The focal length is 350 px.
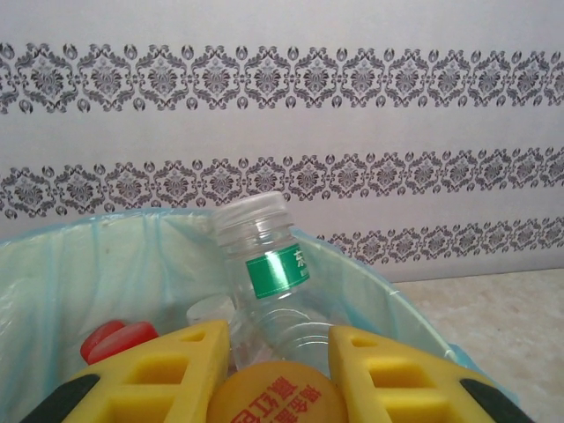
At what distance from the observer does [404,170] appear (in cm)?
50.9

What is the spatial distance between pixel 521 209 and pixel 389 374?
654mm

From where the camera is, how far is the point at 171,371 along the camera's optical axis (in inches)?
2.84

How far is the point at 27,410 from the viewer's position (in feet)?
0.696

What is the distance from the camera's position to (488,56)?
17.38 inches

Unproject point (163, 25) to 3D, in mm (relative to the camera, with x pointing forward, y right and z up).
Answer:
(363, -119, 199)

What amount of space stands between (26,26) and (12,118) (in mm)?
100

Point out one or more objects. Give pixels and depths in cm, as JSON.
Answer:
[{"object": "bin", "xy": [88, 264], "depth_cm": 21.2}]

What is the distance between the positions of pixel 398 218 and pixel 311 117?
227 mm

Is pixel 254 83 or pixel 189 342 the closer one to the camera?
pixel 189 342

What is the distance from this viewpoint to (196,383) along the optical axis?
0.202ft

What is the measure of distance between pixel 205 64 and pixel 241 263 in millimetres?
297

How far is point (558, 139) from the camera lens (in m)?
0.527

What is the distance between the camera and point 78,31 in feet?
1.155

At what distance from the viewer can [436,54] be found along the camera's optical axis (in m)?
0.429

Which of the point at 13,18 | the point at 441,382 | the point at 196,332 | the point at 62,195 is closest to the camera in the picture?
the point at 441,382

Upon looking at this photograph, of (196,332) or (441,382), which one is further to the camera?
(196,332)

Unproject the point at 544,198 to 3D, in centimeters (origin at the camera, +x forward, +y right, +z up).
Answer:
(58.5, 45.8, 2.7)
